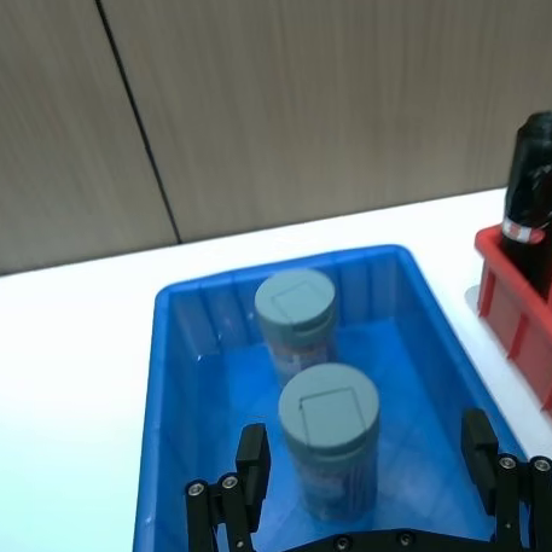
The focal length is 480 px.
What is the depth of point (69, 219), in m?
0.431
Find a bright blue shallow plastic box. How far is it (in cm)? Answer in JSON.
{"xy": [213, 385], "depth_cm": 33.3}
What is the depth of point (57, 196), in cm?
41.6
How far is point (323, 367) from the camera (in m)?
0.240
